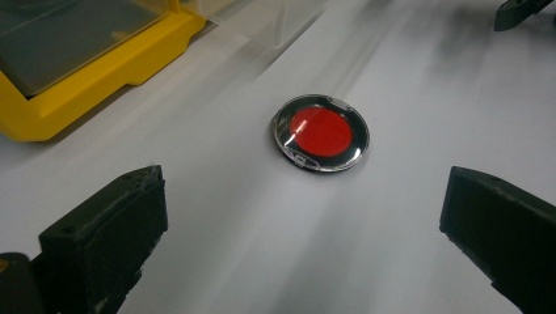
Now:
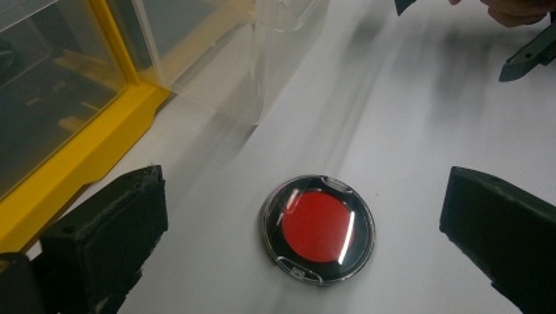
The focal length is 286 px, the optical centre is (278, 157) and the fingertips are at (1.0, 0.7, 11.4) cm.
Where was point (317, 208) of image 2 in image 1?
[321, 118]
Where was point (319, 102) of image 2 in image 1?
[332, 48]
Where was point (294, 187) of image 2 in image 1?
[303, 102]
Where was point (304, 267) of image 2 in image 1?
[306, 156]
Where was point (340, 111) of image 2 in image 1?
[350, 56]
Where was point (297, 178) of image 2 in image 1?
[306, 95]
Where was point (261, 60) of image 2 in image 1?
out of view
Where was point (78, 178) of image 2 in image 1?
[122, 75]
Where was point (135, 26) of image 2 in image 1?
out of view
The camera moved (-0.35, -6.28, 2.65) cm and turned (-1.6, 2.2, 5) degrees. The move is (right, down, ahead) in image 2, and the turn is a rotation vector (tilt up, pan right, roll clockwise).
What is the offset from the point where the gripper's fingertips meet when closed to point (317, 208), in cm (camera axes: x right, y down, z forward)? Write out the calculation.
In image 1: (321, 118)
Lens distortion: small
Without the rotation = (321, 118) rotated by (1.6, -2.2, -5) degrees = (306, 107)
Disparity in y = 107 - 208 = -101 px
Pixels from centre = 107 - 157 = -50 px
Depth = (focal length * move down - pixels from centre * move ahead) / disparity = (286 * (-6.28) - (-50) * 2.65) / (-101) = (-1796.08 - (-132.5)) / (-101) = -1663.58 / (-101) = 16.5 cm
Right of the camera = (x - centre x) * depth / focal length = (317 - 278) * 16.5 / 286 = 2.2 cm
Down from the camera = (y - centre y) * depth / focal length = (208 - 157) * 16.5 / 286 = 2.9 cm
Offset = (right, down, depth) - fingertips = (2.2, 2.9, 16.5) - (1.0, 0.7, 11.4) = (1.2, 2.2, 5.1) cm
Between the fingers? no
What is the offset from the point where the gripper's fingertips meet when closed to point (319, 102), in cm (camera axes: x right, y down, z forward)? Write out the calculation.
In image 1: (332, 48)
Lens distortion: small
Without the rotation = (332, 48) rotated by (1.6, -2.2, -5) degrees = (311, 36)
Disparity in y = 36 - 102 = -66 px
Pixels from centre = 36 - 157 = -121 px
Depth = (focal length * move down - pixels from centre * move ahead) / disparity = (286 * (-6.28) - (-121) * 2.65) / (-66) = (-1796.08 - (-320.65)) / (-66) = -1475.43 / (-66) = 22.4 cm
Right of the camera = (x - centre x) * depth / focal length = (319 - 278) * 22.4 / 286 = 3.2 cm
Down from the camera = (y - centre y) * depth / focal length = (102 - 157) * 22.4 / 286 = -4.3 cm
Offset = (right, down, depth) - fingertips = (3.2, -4.3, 22.4) - (1.0, 0.7, 11.4) = (2.2, -5.0, 11.0) cm
Between the fingers? no
